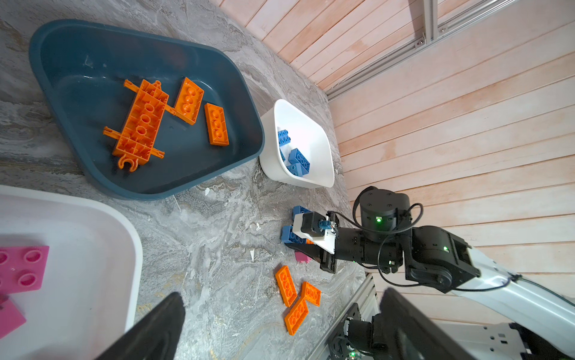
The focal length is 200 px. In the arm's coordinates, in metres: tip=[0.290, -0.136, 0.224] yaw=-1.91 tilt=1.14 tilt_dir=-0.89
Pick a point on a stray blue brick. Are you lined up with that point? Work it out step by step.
Stray blue brick: at (296, 158)
Going straight down, the gripper lands at: (134, 291)
Offset right in the picture ≈ 0.273 m
Offset up in the picture ≈ 0.269 m
Picture right, in the arm's axes = (cos(yaw), sin(yaw)) = (cos(-1.91), sin(-1.91)) = (-0.333, -0.943)
Picture up, in the arm's axes = (-sin(yaw), cos(yaw)) = (0.943, -0.333)
Move = offset right × picture right + offset up × picture up = 0.273 × (-0.333, -0.943) + 0.269 × (0.943, -0.333) = (0.163, -0.347) m
New position = tip + move = (0.290, -0.136) + (0.163, -0.347) = (0.453, -0.483) m
Distance to move = √(0.163² + (-0.347)²) = 0.383 m
Lined up (within 0.02 m)? 0.383 ≥ 0.02, so no
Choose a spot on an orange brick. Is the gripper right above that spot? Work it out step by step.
Orange brick: at (286, 285)
Going straight down, the gripper lands at: (134, 291)
Offset right in the picture ≈ 0.260 m
Offset up in the picture ≈ 0.002 m
Picture right, in the arm's axes = (cos(yaw), sin(yaw)) = (cos(-1.91), sin(-1.91)) = (-0.333, -0.943)
Picture up, in the arm's axes = (-sin(yaw), cos(yaw)) = (0.943, -0.333)
Move = offset right × picture right + offset up × picture up = 0.260 × (-0.333, -0.943) + 0.002 × (0.943, -0.333) = (-0.085, -0.246) m
New position = tip + move = (0.290, -0.136) + (-0.085, -0.246) = (0.205, -0.382) m
Distance to move = √((-0.085)² + (-0.246)²) = 0.260 m
Lined up (within 0.02 m)? 0.260 ≥ 0.02, so no
